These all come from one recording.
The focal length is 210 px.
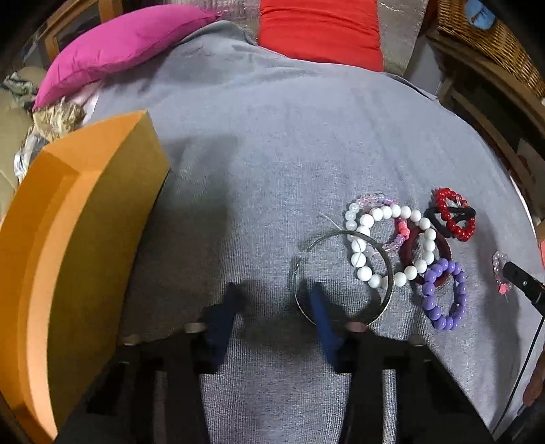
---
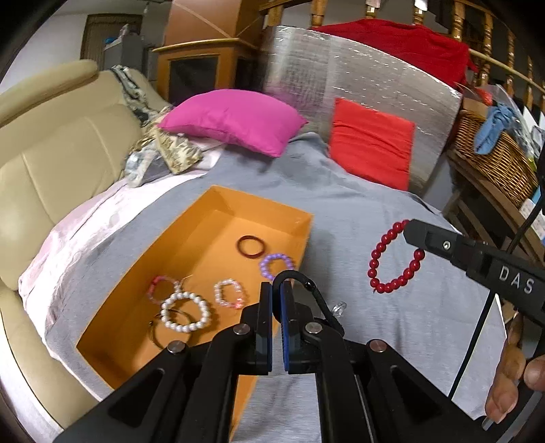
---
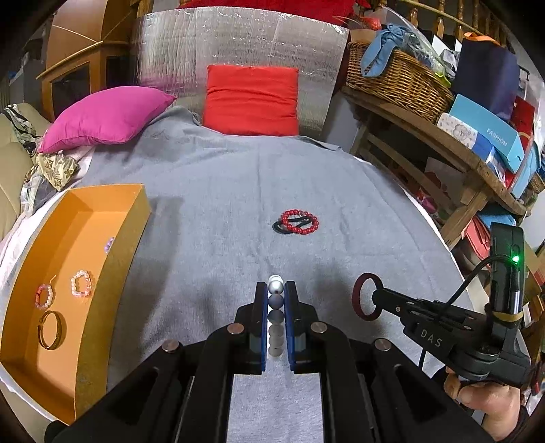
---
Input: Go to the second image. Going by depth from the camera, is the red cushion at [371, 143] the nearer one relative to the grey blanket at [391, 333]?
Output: No
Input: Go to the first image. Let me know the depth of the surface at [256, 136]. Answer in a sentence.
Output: Seen from the camera, the surface at [256, 136] lies at a depth of 18.6 centimetres.
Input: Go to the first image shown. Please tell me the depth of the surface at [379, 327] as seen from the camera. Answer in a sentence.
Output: The surface at [379, 327] has a depth from the camera of 10.8 centimetres.
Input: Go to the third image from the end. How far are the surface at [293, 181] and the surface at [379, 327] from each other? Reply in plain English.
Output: Straight-line distance, the surface at [293, 181] to the surface at [379, 327]: 12.1 centimetres.
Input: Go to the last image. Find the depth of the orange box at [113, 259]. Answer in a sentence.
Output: The orange box at [113, 259] sits 20.7 centimetres from the camera.
